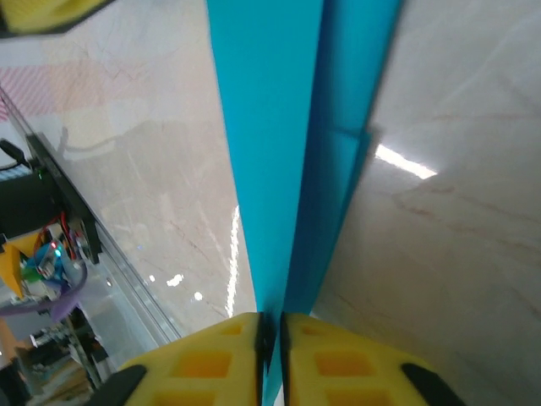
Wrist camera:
depth from camera for pixel (477, 288)
Tell me briefly.
Answer: About 5.9 centimeters.
depth from camera for pixel (480, 215)
Tell me briefly.
Answer: About 5.5 centimeters.
depth from camera for pixel (450, 246)
Tell me briefly.
Answer: About 6.0 centimeters.
depth from camera for pixel (99, 259)
Tell me briefly.
Answer: About 35.0 centimeters.
depth from camera for pixel (428, 393)
Tell me briefly.
Answer: About 5.4 centimeters.
depth from camera for pixel (275, 159)
Tell me briefly.
Answer: About 8.6 centimeters.
Say the depth of pixel (438, 218). Tell me briefly.
Answer: Looks like 6.0 centimeters.
Give an estimate of the distance between pixel (477, 288) and pixel (480, 215). Tell me briefly.
Answer: My estimate is 1.4 centimeters.
